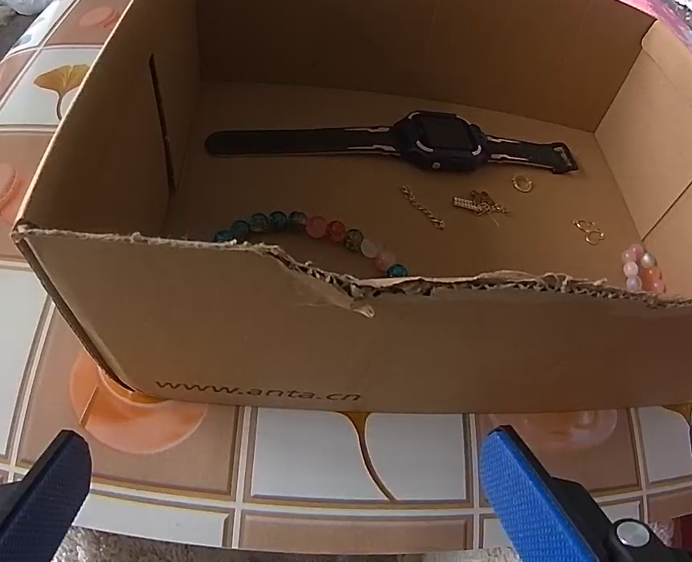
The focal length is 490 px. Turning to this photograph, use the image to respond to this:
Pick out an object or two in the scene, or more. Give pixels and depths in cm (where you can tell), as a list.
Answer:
- pink bead bracelet [641,266]
- gold ring [521,183]
- multicoloured bead bracelet [317,226]
- gold chain [422,209]
- black watch [432,138]: 27.6 cm
- open cardboard box [283,342]: 13.5 cm

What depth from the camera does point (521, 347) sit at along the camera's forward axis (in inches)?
5.55

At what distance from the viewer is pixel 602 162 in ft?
1.06

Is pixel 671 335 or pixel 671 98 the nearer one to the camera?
pixel 671 335

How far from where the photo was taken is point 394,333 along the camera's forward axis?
0.13 metres

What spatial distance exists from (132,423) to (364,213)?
0.15 meters

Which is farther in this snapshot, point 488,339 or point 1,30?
point 1,30

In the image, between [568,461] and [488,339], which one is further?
[568,461]

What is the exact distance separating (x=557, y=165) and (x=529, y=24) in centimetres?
9.4

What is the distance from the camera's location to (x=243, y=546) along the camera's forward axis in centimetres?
16.3

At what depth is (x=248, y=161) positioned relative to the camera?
264mm

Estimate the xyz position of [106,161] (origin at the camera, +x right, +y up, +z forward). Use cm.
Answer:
(-7.6, 3.9, 14.1)

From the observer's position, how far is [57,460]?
0.08 meters

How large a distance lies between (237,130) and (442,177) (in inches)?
4.82

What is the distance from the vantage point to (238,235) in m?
0.23

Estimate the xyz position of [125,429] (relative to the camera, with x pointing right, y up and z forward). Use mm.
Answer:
(-88, -60, 177)

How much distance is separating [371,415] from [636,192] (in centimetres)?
24.1

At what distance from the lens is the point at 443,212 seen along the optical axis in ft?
0.87
